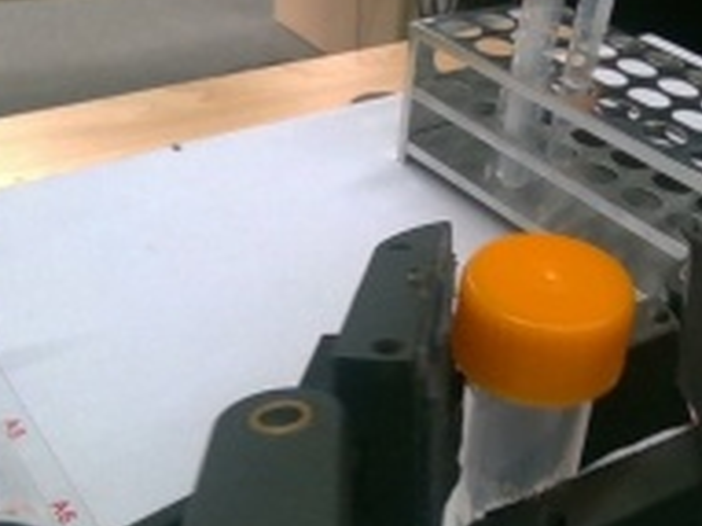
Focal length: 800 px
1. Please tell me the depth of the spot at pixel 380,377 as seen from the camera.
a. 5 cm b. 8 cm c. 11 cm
b
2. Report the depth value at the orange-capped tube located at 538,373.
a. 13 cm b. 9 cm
b
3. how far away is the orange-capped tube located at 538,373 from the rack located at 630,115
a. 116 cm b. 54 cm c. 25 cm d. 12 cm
c
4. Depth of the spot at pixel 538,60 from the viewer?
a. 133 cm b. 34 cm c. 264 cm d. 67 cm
b
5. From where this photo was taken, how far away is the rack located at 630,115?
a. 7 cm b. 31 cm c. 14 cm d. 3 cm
b
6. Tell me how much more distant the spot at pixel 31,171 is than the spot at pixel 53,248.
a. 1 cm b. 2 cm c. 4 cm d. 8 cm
d
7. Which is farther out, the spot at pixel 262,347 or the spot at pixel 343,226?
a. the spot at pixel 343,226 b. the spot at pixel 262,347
a
